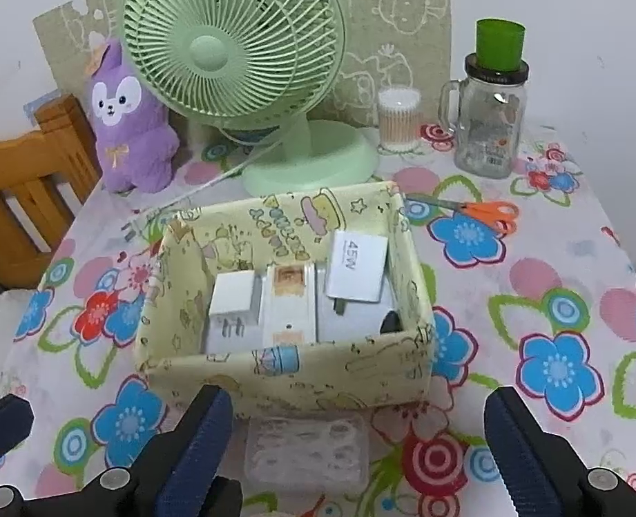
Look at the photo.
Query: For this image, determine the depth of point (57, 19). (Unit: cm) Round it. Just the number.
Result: 47
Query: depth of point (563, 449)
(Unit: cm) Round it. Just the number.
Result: 8
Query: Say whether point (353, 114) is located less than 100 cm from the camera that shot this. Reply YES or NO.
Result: YES
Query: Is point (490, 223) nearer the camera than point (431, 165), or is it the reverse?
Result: point (490, 223)
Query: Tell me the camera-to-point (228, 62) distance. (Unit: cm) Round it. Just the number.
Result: 33
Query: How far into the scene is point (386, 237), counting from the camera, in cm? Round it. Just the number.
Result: 35
